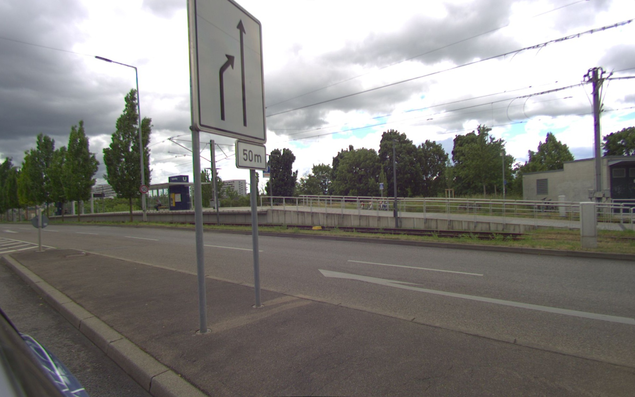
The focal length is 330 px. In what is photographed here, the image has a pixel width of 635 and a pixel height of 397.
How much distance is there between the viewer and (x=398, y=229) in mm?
16688

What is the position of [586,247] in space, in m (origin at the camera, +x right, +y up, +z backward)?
(7.17, -1.28, -8.63)

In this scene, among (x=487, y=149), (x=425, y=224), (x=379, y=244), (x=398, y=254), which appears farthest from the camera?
(x=487, y=149)

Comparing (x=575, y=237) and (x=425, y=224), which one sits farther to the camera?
(x=425, y=224)

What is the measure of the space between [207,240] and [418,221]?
1058 cm

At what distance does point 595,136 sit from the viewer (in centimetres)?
1898

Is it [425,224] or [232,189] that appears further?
[232,189]

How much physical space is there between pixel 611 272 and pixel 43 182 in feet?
161

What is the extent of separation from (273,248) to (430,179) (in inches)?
1697

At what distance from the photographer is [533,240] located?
10.8 metres

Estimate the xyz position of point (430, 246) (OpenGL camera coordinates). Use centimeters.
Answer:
(366, -147, -1021)

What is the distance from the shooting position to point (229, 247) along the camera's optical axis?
36.3 feet

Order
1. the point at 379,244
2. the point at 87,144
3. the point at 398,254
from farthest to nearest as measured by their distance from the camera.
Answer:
the point at 87,144 → the point at 379,244 → the point at 398,254

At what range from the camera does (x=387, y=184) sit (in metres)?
44.2

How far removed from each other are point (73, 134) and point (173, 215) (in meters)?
12.7

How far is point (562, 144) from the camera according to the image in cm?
4053

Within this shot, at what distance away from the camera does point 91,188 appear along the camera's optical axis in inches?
1289

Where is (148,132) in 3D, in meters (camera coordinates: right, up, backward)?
(-13.66, 5.21, -27.37)

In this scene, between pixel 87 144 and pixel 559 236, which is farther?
pixel 87 144

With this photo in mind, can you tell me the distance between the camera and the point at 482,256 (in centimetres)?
834

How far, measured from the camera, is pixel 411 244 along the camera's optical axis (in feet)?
34.5

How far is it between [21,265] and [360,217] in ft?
49.7

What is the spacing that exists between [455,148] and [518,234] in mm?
33728
